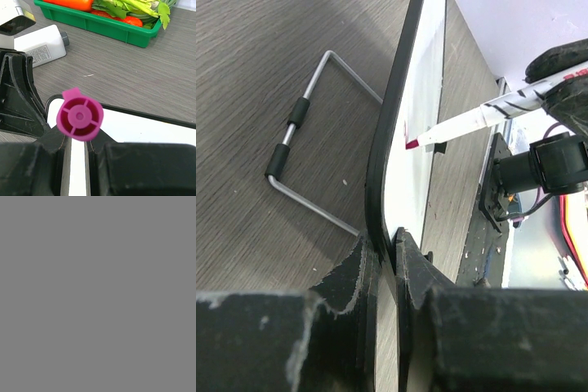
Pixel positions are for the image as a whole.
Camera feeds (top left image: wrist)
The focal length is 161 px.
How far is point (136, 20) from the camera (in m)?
0.387
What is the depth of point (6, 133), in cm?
34.8
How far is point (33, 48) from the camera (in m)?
0.375
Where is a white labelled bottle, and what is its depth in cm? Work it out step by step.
Position in the image: (41, 47)
Opposite edges: (34, 31), (45, 63)
Apparent size = sqrt((45 - 34)^2 + (63 - 31)^2) = 34 px
True size ≈ 8.1 cm
Distance = focal length * true size / apparent size = 161 * 8.1 / 34 = 38.4 cm
